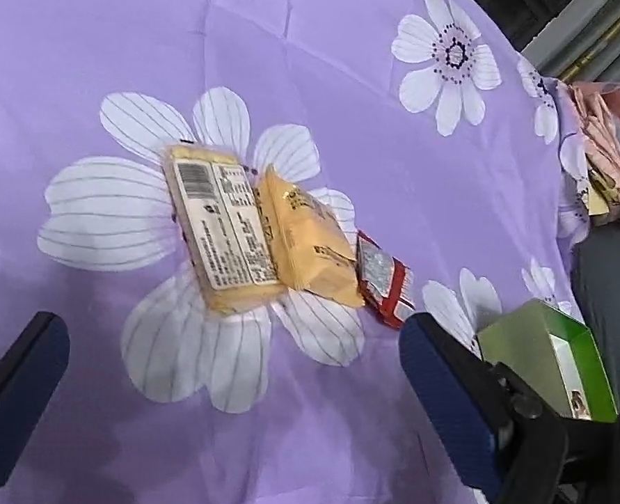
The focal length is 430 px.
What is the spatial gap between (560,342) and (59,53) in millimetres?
612

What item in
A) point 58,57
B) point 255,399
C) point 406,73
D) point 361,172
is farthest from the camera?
point 406,73

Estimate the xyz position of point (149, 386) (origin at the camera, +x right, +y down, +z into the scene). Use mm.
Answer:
(-70, 63, 178)

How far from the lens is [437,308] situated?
37.9 centimetres

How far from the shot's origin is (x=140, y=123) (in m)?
0.258

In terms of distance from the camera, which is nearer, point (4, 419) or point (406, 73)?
point (4, 419)

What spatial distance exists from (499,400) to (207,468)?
143 mm

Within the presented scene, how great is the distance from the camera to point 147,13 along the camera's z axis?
326 millimetres

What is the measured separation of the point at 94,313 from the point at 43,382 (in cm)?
9.5

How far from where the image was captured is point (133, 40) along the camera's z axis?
0.297 metres

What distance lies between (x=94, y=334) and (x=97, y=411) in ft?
0.119

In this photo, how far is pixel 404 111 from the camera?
1.854 ft

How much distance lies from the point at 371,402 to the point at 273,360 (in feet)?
0.254

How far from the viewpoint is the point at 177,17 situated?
1.152 feet

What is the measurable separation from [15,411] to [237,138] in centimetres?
27.8

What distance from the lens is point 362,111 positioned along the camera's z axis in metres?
0.493

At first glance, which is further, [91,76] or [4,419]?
[91,76]

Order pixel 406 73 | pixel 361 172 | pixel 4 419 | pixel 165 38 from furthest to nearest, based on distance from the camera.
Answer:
pixel 406 73 → pixel 361 172 → pixel 165 38 → pixel 4 419

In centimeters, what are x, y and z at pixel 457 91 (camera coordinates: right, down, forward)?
(24.2, -24.4, 61.4)

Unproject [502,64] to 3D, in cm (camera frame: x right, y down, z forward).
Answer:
(36.0, -31.8, 65.7)

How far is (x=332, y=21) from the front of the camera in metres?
0.479

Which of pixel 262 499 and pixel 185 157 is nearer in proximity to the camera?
pixel 262 499

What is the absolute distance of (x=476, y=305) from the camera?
17.13 inches
